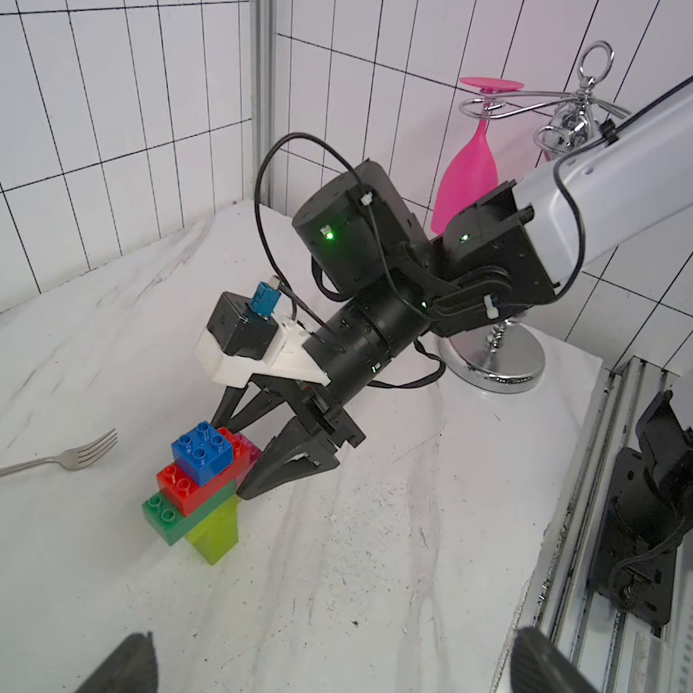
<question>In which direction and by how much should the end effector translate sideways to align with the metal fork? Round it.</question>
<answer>Centering the tool tip on the metal fork calls for a sideways translation of 24 cm left.</answer>
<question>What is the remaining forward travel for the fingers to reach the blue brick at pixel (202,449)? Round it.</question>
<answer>To be level with the blue brick at pixel (202,449), the gripper must still advance 22 cm.</answer>
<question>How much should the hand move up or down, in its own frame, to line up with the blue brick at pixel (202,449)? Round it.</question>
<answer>The up/down offset of the blue brick at pixel (202,449) from the tool axis, in the gripper's frame, is 10 cm down.</answer>
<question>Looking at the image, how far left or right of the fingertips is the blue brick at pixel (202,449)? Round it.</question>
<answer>The left/right displacement of the blue brick at pixel (202,449) relative to the tool tip is 9 cm left.</answer>
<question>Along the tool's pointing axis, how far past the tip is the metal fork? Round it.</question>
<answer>Counting only the direction the gripper points, the metal fork is ahead of the jaw tips by 31 cm.</answer>
